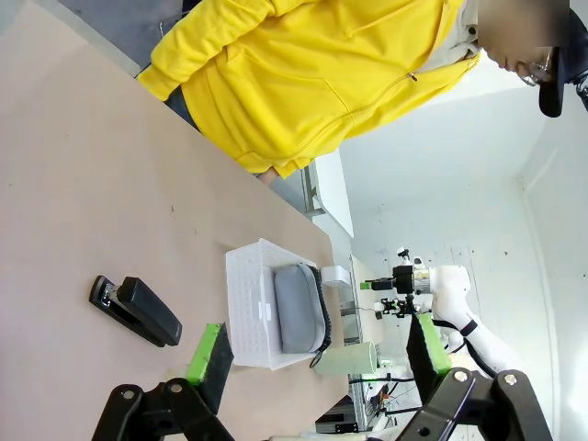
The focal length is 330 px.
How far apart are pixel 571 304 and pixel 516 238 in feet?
2.988

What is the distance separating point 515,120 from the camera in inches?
90.95

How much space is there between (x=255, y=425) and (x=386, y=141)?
2.511 m

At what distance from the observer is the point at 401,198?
11.105 ft

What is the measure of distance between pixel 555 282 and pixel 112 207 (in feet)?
11.509

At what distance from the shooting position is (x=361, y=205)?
3515 mm

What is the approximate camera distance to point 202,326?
18.35 inches

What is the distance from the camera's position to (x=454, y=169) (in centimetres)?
294.3

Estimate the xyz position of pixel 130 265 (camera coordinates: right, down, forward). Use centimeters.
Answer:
(-19.6, 4.7, 36.5)

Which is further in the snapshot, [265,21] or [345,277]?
[345,277]

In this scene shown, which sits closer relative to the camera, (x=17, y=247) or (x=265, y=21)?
(x=17, y=247)

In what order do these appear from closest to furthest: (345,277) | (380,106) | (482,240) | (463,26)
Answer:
(463,26) < (380,106) < (345,277) < (482,240)

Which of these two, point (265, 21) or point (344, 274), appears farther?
point (344, 274)

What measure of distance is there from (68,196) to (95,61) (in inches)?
7.56

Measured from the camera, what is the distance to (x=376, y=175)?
120.32 inches

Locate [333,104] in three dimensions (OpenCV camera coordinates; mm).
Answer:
(72, -226, 592)

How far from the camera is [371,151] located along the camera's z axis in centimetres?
274.2

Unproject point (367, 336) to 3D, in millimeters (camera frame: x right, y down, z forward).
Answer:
(420, 632, 1801)

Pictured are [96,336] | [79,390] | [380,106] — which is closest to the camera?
[79,390]

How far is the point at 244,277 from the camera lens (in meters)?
0.537

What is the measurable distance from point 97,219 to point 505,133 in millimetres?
3101

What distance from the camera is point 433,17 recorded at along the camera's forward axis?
18.14 inches

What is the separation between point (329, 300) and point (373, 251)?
240.6cm
